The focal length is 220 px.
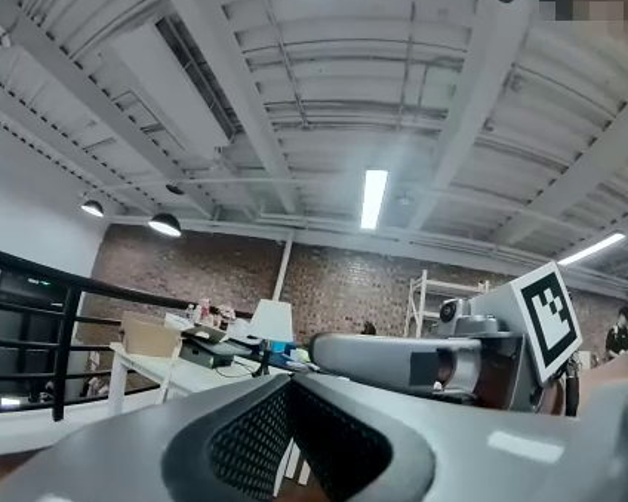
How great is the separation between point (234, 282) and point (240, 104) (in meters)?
3.051

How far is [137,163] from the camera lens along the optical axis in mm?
3246

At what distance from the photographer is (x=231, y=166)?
9.624 feet

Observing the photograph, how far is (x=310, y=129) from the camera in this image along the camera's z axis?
7.639 ft

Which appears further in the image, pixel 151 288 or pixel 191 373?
pixel 151 288

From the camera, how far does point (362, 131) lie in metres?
2.245

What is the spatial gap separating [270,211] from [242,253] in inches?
39.03

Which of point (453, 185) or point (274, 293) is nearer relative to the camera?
point (453, 185)

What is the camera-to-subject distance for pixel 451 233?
12.054 feet

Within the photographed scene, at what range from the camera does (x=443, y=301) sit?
3.387 m

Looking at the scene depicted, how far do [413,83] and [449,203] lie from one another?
200.2 centimetres

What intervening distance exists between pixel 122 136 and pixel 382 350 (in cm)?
357.7

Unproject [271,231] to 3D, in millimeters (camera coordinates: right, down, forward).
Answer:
(-795, -373, 4173)

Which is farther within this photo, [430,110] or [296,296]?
[296,296]

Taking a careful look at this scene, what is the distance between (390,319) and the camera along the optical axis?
11.273ft

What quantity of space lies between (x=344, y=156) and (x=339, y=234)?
1608 millimetres

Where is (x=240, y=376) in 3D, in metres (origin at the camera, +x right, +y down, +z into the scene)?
(-0.314, 0.556, 0.859)

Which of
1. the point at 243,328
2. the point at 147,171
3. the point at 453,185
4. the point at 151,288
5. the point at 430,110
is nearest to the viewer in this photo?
the point at 243,328

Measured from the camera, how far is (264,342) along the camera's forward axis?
1500 mm

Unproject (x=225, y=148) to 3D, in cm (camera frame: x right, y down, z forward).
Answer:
(-117.5, -142.5, 278.6)

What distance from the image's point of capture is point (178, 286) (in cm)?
407.6

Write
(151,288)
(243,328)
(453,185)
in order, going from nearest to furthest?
1. (243,328)
2. (453,185)
3. (151,288)

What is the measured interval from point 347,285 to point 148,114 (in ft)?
12.581
